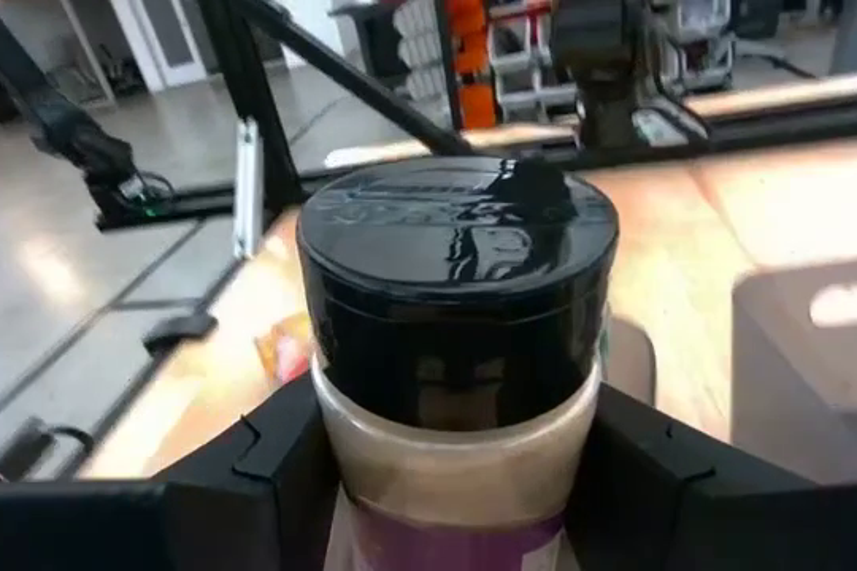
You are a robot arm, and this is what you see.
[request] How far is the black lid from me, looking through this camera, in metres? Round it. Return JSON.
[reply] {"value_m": 0.07}
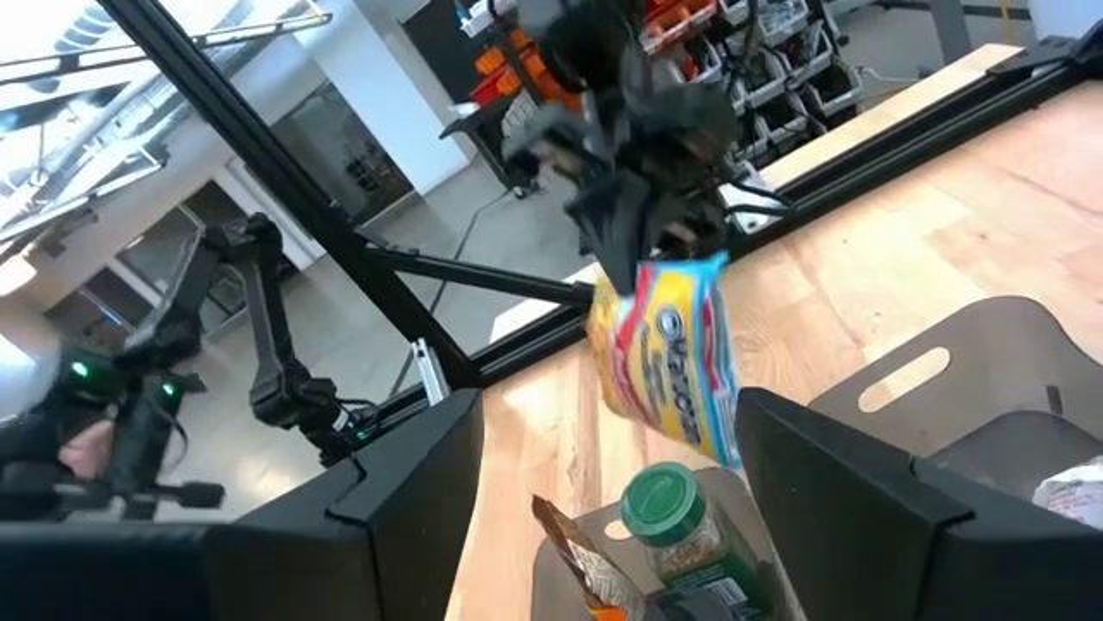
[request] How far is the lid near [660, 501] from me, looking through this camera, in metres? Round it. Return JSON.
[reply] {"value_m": 0.29}
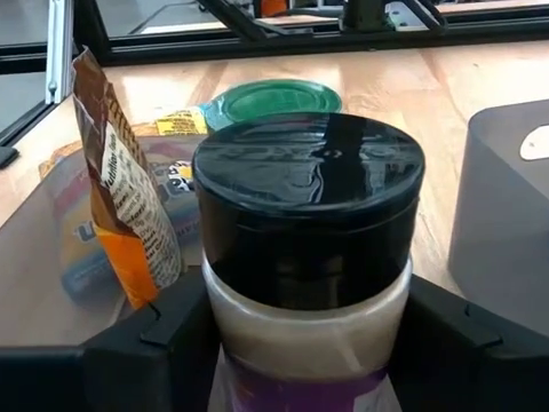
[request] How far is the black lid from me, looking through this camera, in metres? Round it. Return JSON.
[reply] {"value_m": 0.06}
